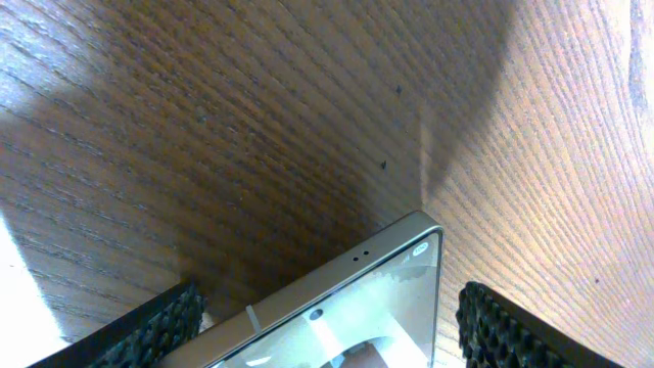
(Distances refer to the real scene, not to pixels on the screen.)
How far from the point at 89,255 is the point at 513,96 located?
0.440 feet

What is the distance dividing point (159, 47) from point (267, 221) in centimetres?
5.0

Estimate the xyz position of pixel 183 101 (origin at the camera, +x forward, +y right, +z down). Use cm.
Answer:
(7.3, -3.2, -1.8)

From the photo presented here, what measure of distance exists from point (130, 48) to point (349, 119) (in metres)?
0.053

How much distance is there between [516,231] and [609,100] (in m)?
0.066

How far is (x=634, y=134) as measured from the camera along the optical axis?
0.157 m

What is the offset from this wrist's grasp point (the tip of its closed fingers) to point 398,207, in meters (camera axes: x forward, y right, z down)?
(0.018, 0.024, -0.026)

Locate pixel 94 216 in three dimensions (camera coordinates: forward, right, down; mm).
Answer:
(76, -54, 7)

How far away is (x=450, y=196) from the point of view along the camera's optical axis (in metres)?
0.122

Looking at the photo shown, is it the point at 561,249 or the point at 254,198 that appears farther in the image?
the point at 561,249

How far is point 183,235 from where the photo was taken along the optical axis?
8.6cm

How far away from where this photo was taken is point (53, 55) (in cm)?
6.1

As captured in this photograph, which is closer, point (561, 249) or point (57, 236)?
point (57, 236)

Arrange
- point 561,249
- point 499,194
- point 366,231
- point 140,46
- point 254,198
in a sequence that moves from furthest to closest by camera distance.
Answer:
point 561,249
point 499,194
point 366,231
point 254,198
point 140,46

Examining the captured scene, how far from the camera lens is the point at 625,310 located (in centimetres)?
27.2

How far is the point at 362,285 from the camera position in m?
0.081

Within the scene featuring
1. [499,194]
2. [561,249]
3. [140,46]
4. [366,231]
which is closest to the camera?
[140,46]

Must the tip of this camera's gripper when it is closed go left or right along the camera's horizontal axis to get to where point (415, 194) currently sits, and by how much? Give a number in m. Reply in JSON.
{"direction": "right", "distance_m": 0.030}

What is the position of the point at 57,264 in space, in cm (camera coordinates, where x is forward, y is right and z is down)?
(7.7, -6.4, 1.9)

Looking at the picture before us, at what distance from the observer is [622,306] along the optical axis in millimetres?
263

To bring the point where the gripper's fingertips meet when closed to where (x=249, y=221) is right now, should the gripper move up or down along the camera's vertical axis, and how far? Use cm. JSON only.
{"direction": "up", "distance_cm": 2.3}

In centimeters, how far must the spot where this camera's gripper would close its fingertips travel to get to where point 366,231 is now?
2.8

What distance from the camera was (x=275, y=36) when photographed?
0.245 ft

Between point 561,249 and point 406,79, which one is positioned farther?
point 561,249

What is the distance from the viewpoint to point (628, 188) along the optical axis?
0.588 feet

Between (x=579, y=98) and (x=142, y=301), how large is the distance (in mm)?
167

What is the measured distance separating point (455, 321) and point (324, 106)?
133 mm
